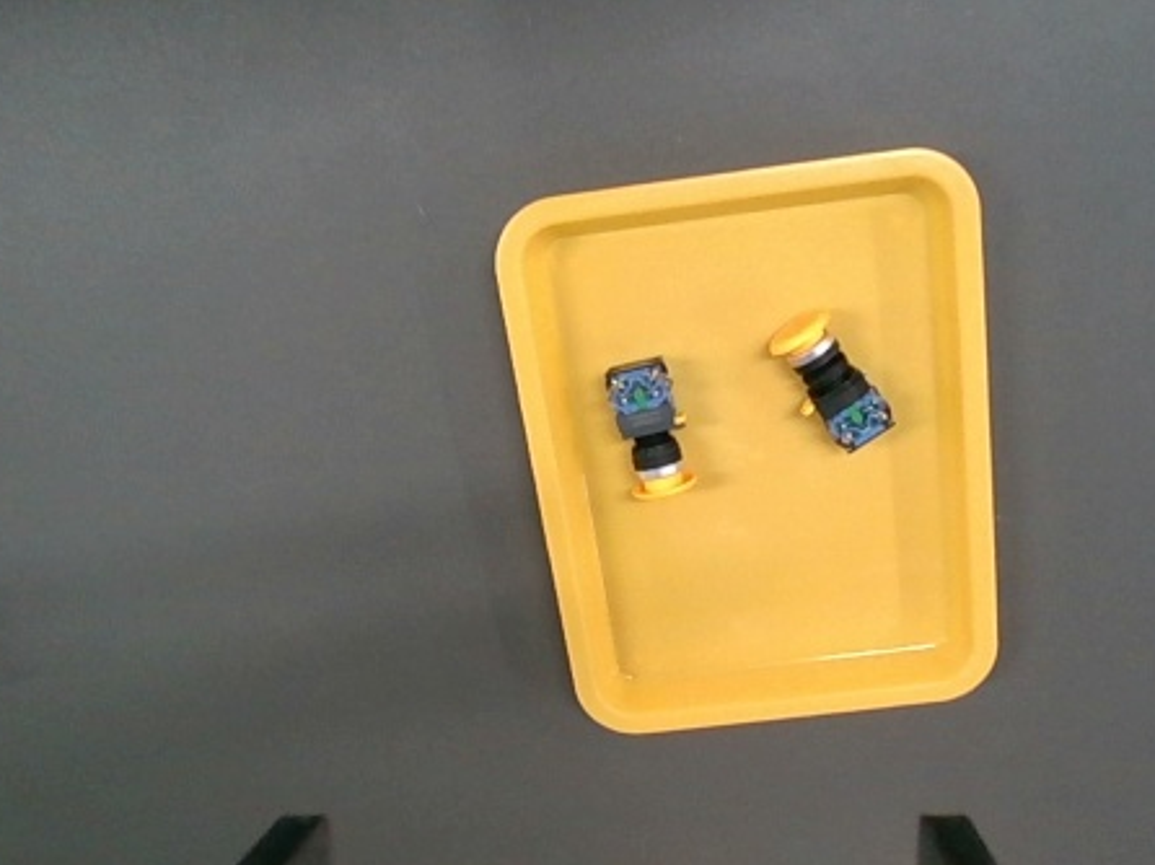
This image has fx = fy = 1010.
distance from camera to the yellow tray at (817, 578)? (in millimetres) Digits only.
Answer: 635
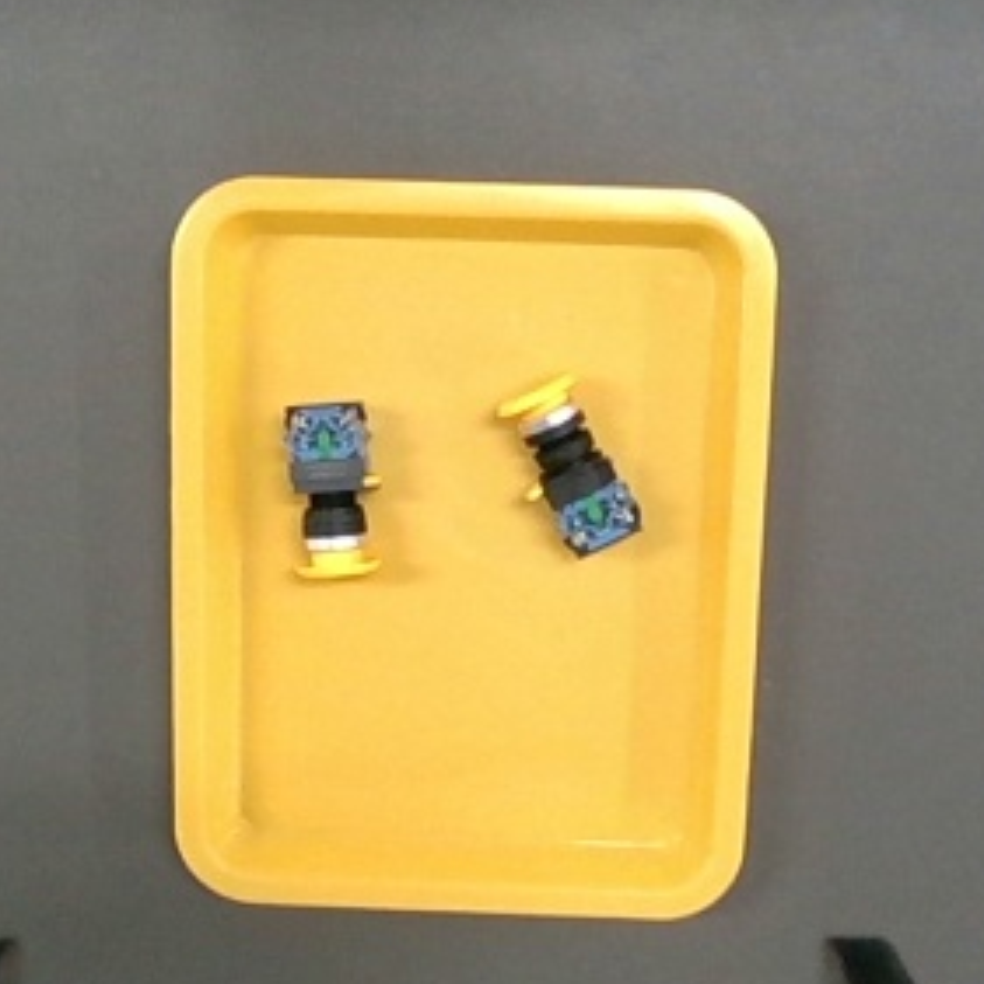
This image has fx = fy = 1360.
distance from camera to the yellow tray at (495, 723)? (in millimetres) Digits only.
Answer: 648
